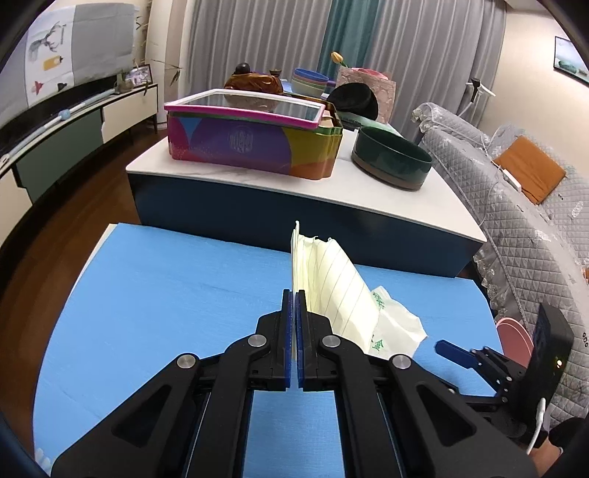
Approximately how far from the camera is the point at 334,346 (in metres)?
0.074

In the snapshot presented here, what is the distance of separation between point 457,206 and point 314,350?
0.422 metres

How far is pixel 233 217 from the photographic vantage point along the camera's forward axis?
297 millimetres

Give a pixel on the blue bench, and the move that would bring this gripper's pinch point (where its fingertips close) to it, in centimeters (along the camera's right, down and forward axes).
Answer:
(166, 294), offset (-15.9, 3.3, 11.2)

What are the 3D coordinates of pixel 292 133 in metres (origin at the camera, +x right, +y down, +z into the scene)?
(-0.003, -0.126, 0.247)

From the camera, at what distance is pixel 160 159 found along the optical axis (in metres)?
0.280

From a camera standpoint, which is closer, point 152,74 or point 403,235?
point 403,235

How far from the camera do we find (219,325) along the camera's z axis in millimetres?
233

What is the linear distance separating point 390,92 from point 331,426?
886 mm

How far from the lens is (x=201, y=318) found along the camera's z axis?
0.234 m

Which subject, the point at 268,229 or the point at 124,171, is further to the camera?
the point at 124,171

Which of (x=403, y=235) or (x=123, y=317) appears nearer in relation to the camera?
(x=123, y=317)

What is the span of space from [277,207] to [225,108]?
13.8cm

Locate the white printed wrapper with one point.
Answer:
(396,327)

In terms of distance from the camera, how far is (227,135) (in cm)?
25.3

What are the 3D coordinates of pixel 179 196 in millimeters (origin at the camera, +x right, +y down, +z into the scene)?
(-158, -59, 279)

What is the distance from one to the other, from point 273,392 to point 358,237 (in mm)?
222

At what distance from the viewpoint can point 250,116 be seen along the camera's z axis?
220mm

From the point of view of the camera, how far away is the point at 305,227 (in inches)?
11.72
